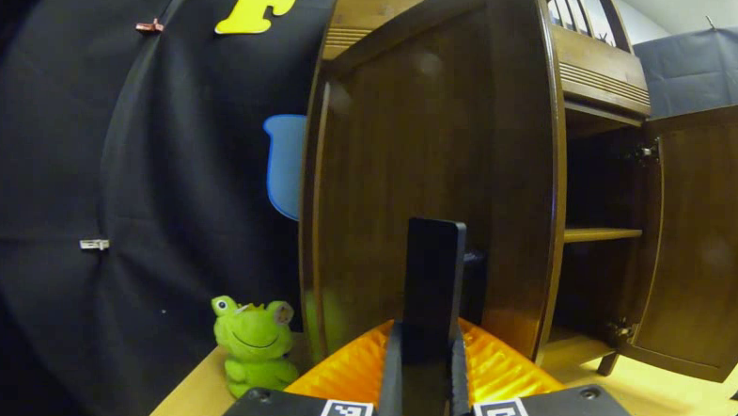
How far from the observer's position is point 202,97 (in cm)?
70.4

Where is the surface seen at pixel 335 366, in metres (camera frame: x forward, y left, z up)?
(0.098, 0.015, -0.067)

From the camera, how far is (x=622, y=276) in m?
0.40

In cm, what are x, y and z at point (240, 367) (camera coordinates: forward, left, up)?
(41.5, 23.4, -30.8)

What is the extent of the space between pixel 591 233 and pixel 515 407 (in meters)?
0.43

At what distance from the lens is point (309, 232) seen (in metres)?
0.35

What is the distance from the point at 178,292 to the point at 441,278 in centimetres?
88.5

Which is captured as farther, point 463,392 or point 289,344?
point 289,344

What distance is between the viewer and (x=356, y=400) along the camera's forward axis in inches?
2.97

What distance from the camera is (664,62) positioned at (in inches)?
26.77

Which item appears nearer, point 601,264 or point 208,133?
point 601,264

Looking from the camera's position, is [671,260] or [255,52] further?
[255,52]

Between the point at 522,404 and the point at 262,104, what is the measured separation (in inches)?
33.64

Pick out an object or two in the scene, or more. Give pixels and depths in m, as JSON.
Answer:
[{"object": "green frog plush", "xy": [253, 347], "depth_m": 0.424}]

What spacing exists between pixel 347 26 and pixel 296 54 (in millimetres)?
509

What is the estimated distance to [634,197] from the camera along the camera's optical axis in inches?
15.31

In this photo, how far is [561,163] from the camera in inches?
4.43

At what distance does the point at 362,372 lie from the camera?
0.09 metres
